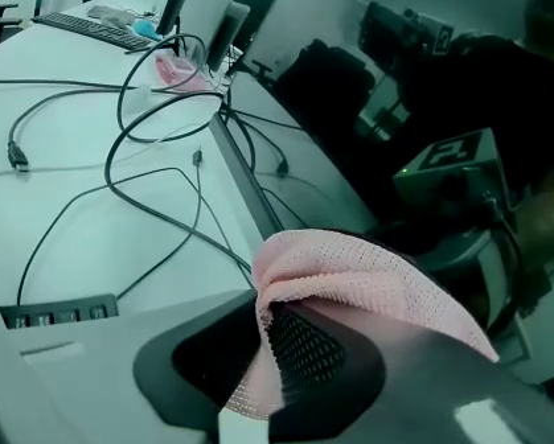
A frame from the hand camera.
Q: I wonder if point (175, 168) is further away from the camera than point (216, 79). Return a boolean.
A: false
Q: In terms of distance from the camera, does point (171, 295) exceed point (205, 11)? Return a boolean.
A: false
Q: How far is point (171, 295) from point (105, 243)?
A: ~8.8 centimeters
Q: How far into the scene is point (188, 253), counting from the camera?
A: ~21.1 centimeters
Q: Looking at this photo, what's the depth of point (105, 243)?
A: ~16.8 centimeters
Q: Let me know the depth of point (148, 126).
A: ~27.0 centimeters
